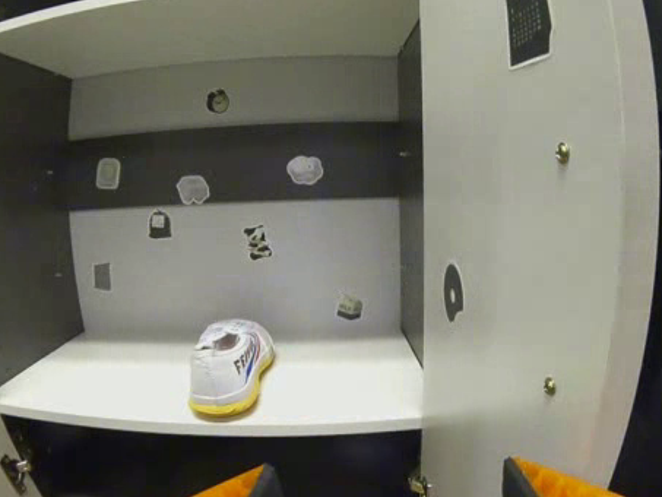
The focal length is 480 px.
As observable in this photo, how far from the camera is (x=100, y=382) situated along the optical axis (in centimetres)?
49.6

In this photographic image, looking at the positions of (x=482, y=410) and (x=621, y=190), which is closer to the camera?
(x=621, y=190)

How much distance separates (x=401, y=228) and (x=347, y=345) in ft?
0.66

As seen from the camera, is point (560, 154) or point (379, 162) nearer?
point (560, 154)

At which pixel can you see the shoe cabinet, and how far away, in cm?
(206,21), 45.8 cm

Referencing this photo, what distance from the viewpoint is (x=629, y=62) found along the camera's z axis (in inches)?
4.35

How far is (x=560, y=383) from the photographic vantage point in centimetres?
15.5

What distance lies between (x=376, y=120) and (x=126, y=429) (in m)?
0.55

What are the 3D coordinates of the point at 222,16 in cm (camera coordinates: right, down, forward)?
(-12.7, -28.9, 44.9)

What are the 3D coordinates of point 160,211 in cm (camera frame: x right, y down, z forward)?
(-25.4, -6.2, 65.6)

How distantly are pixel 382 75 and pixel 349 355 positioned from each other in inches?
17.55

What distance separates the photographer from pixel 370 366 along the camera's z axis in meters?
0.55

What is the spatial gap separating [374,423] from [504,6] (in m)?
0.40

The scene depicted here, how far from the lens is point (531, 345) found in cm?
18.3

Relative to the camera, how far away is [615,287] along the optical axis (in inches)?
4.82

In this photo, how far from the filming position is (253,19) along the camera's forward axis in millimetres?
464

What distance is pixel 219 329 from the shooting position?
21.50 inches

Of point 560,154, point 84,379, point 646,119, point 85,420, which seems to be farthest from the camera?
point 84,379
